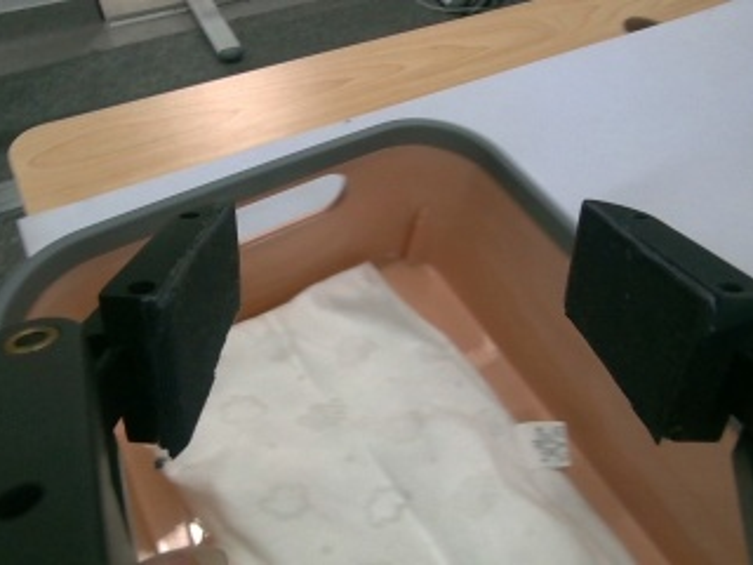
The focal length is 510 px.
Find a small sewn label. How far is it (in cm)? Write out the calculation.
Position in the image: (542, 439)
Opposite edges: (543, 422), (543, 467)
Apparent span = 467 - 422 = 45 px
Real span: about 1.9 cm
Depth = focal length * real span / apparent span = 510 * 1.9 / 45 = 21.5 cm
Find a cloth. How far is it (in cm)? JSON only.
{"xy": [351, 464], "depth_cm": 19.4}
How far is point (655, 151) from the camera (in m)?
0.356
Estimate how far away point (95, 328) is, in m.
0.078
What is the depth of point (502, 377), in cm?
24.7
